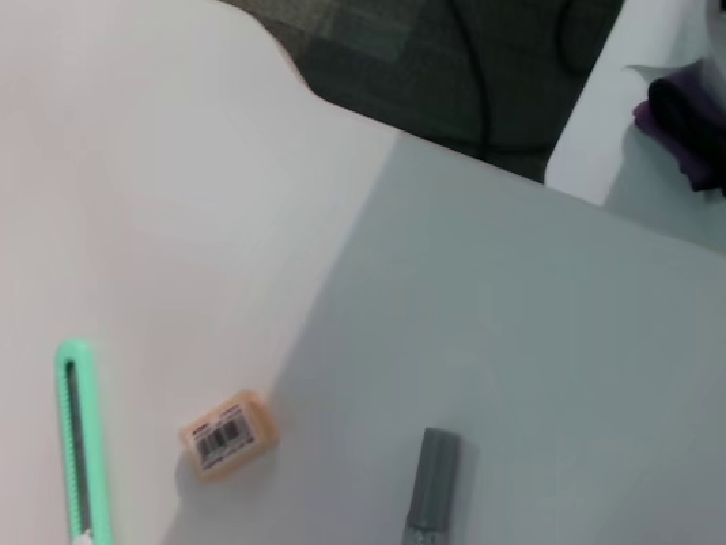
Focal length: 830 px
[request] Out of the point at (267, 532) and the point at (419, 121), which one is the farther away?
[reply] point at (419, 121)
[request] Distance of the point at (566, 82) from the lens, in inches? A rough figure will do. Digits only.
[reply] 48
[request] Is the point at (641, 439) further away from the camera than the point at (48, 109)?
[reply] No
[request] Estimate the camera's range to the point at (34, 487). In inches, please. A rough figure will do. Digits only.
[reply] 14
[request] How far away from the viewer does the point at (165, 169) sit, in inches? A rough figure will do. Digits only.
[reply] 14
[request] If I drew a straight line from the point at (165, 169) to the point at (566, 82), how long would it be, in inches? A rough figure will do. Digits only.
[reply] 39
